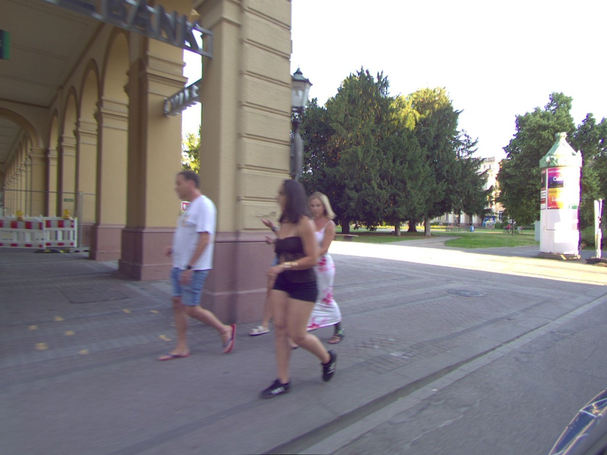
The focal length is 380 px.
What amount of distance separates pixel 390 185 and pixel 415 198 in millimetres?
3232

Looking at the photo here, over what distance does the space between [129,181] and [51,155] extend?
13.4m

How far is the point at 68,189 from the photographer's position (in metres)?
15.5

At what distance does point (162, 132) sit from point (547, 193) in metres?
16.2

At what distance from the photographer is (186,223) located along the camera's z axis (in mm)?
3556

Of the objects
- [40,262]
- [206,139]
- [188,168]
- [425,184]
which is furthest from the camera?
[425,184]

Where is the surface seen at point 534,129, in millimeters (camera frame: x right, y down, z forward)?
(20289, -8285, 33754)

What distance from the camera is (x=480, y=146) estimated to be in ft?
121

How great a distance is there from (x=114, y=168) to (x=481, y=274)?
423 inches

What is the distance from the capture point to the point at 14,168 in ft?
91.9

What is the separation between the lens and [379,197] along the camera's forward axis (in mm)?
29477

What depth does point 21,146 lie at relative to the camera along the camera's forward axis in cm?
2309

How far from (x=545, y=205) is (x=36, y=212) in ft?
78.5

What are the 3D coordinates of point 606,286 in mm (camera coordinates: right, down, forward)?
(7047, 1314, 9054)

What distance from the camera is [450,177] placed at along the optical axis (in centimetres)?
3477

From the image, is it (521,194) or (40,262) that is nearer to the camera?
(40,262)

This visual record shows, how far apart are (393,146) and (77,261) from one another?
25850 millimetres

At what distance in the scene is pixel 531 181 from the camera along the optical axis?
34.8 meters

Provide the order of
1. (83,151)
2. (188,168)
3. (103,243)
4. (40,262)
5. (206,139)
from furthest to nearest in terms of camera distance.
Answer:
(83,151) → (103,243) → (40,262) → (206,139) → (188,168)

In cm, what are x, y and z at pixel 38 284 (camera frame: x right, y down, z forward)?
(-483, 101, 671)

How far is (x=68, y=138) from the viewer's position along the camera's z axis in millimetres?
15504

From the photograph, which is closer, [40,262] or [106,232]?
[40,262]

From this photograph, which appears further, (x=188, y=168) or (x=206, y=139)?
(x=206, y=139)
